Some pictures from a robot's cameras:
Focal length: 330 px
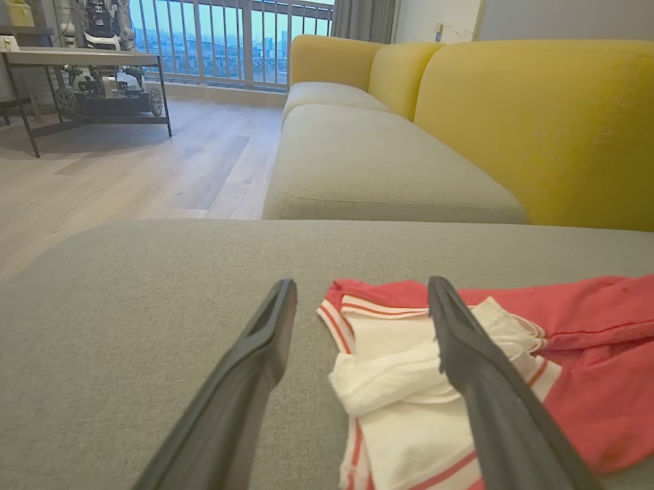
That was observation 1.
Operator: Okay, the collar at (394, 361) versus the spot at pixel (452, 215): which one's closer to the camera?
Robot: collar at (394, 361)
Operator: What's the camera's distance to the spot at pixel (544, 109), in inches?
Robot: 27.7
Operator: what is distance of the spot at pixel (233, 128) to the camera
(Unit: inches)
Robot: 101.4
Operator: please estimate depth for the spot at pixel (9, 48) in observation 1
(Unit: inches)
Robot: 60.6
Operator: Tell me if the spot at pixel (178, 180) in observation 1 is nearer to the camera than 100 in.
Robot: yes
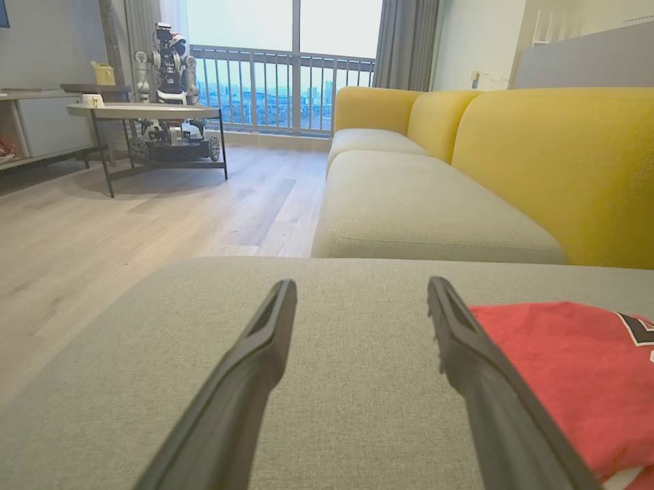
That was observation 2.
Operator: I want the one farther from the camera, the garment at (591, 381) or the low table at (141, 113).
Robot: low table
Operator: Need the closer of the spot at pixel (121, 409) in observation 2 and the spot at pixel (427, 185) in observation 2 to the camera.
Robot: spot at pixel (121, 409) in observation 2
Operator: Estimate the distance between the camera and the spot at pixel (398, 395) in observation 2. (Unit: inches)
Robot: 10.1
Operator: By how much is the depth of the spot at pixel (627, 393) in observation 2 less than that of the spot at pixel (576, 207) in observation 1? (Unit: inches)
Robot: 16.7
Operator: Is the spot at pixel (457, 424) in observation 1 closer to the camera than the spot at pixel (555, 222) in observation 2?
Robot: yes
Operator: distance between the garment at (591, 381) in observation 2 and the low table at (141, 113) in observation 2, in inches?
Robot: 83.8
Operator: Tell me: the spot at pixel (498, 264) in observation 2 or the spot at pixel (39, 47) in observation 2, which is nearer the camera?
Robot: spot at pixel (498, 264) in observation 2
